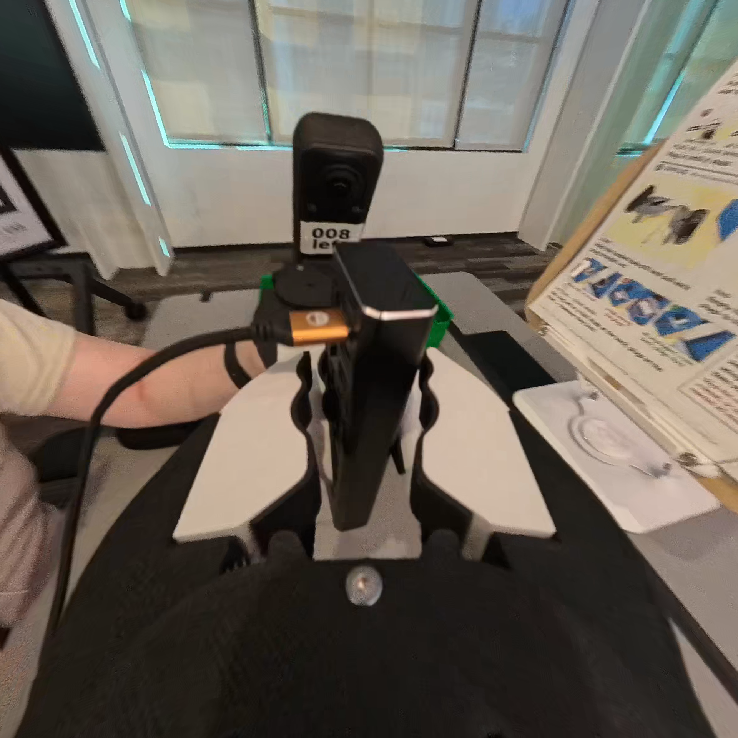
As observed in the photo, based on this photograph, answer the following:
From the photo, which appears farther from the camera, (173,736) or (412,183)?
(412,183)

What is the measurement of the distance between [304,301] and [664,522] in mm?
471

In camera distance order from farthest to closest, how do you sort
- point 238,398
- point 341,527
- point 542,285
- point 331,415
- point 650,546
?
point 542,285, point 650,546, point 341,527, point 331,415, point 238,398

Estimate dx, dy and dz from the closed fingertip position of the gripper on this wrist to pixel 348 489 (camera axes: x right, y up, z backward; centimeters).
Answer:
(-0.9, -6.7, -1.1)

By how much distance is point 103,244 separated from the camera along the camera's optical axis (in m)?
2.219

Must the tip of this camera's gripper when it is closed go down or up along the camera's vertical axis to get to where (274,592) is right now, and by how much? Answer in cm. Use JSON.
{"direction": "down", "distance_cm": 4.2}

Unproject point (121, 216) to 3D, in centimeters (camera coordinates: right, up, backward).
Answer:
(-172.6, 105.9, -215.7)

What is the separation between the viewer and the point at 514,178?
9.686 ft

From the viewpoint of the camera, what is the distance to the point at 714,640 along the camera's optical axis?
0.283 m

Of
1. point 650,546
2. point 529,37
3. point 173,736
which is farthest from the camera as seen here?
point 529,37

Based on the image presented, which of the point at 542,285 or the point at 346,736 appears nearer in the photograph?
the point at 346,736

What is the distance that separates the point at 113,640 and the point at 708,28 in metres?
4.836

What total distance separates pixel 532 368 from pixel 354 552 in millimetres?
433

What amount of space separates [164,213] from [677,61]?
14.898ft

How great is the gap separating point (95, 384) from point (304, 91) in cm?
272.5

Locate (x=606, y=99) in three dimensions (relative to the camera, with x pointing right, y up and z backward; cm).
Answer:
(179.0, 202.7, -233.1)

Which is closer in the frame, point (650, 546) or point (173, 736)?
point (173, 736)

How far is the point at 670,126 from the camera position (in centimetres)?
308.1

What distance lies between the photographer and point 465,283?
31.28 inches

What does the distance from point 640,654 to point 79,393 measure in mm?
470

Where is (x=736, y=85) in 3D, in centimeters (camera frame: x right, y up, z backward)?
(33.4, 25.8, -28.1)

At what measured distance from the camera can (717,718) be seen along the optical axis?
0.247 m

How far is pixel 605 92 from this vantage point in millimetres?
2313

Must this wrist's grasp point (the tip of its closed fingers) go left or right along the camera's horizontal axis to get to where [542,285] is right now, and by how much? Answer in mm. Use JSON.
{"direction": "right", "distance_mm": 241}

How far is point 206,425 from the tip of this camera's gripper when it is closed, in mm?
76

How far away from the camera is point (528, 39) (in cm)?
235.5

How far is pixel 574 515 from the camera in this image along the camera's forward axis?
6.4 centimetres
